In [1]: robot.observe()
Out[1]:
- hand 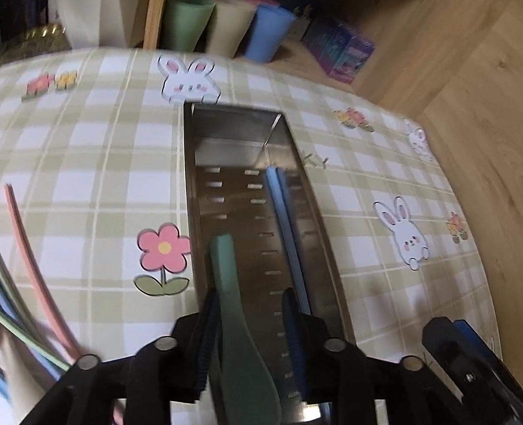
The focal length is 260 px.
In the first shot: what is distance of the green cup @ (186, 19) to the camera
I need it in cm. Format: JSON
{"value_cm": 28.5}
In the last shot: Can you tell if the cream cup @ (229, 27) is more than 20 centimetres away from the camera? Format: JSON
{"value": true}
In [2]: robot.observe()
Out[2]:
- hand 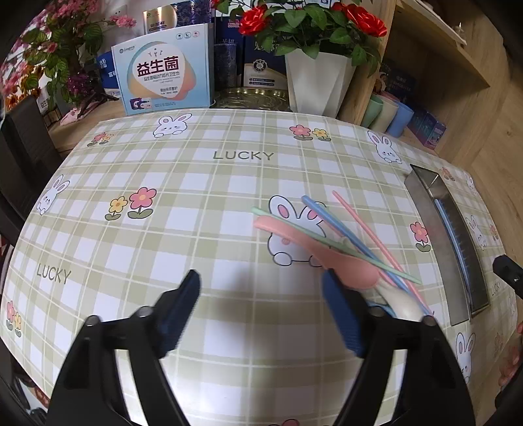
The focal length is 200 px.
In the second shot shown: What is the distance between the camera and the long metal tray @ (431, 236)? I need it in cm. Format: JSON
{"value_cm": 22.9}
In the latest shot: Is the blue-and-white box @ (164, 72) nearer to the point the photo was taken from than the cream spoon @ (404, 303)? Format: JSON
{"value": false}
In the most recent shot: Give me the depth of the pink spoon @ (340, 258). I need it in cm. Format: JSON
{"value_cm": 19.1}
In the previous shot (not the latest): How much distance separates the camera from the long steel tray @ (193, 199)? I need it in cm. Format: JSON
{"value_cm": 16.1}
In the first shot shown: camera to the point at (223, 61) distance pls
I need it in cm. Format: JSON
{"value_cm": 32.7}
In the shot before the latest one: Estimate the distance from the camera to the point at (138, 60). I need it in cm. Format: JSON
{"value_cm": 26.7}
